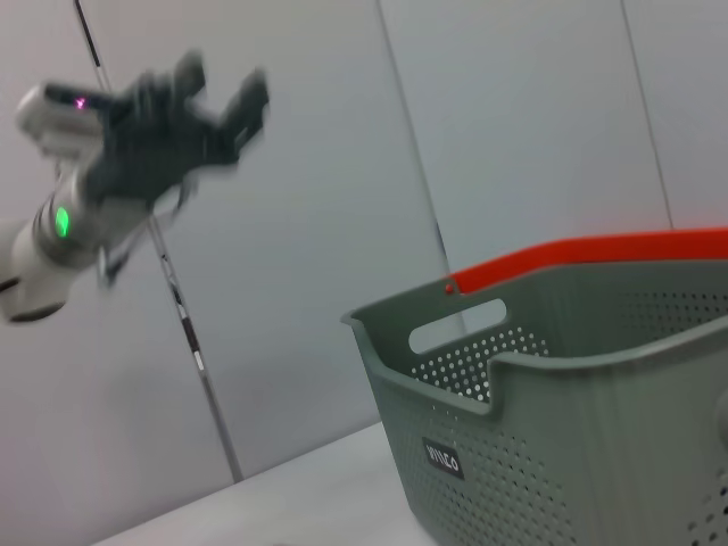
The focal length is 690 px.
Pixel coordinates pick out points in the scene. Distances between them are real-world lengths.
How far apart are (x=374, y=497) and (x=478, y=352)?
17.8 cm

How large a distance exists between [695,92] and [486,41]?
10.42 inches

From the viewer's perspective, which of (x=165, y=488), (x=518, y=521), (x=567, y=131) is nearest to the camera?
(x=518, y=521)

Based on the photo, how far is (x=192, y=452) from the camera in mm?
829

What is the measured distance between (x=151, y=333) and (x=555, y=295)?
46.1 cm

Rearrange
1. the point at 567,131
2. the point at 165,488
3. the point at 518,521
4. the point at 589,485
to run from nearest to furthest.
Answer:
the point at 589,485, the point at 518,521, the point at 567,131, the point at 165,488

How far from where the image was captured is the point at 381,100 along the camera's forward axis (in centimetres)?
91.2

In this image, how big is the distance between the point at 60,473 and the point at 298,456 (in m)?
0.270

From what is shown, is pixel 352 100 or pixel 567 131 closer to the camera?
pixel 567 131

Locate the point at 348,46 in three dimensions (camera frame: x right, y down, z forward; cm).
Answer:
(-2.9, -29.6, 89.4)

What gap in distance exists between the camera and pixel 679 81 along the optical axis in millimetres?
561

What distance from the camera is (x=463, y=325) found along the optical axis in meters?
0.963

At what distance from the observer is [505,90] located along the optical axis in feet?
2.452

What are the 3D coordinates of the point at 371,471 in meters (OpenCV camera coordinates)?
(0.001, 0.214, 0.751)

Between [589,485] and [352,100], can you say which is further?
[352,100]

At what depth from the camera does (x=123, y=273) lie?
801mm

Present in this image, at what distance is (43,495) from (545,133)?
0.674m

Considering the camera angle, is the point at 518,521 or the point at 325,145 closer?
the point at 518,521

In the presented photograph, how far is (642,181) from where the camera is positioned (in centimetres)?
62.2

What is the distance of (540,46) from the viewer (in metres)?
0.686

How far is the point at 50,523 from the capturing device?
77.8cm

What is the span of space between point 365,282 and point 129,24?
1.369 feet

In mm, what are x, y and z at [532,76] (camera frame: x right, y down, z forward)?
(165, -202, 707)
